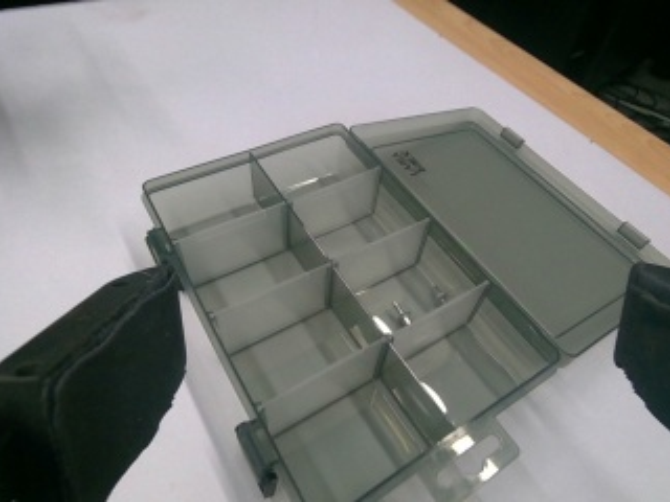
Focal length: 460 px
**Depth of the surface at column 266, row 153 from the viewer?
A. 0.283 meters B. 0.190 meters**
A. 0.283 meters

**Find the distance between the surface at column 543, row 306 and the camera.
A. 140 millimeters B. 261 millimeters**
B. 261 millimeters

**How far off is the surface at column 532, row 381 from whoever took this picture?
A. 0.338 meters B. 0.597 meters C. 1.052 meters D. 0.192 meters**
D. 0.192 meters

